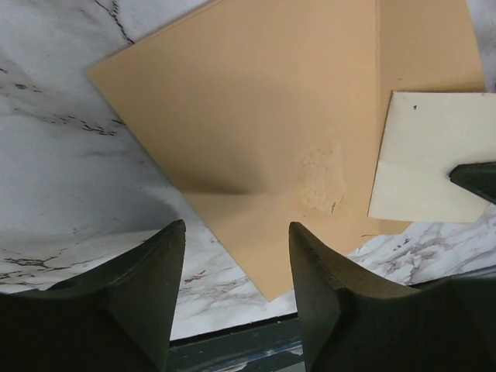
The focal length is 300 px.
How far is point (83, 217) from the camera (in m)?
0.13
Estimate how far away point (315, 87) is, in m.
0.14
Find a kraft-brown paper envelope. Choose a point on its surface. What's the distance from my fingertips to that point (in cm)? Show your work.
Where the fingertips would meet: at (236, 228), depth ≈ 14.9 cm
Kraft-brown paper envelope: at (256, 100), depth ≈ 12.8 cm
Ahead = object depth - fingertip depth = 12.8 - 14.9 = -2.1 cm
Right of the fingertips ≈ 0.9 cm
Down from the fingertips ≈ -5.6 cm
Total distance = √(ahead² + right² + down²) = √((-2.1)² + 0.9² + (-5.6)²) = 6.0 cm
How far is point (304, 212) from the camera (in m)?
0.20
